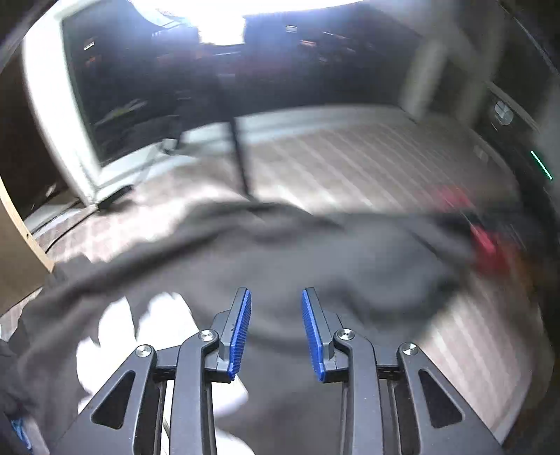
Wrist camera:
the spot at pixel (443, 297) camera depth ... 20.7 cm
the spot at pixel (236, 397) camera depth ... 14.6 cm
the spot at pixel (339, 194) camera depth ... 30.1 cm
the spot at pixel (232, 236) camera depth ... 23.9 cm
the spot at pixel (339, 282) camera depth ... 21.9 cm
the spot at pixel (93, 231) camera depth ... 23.1 cm
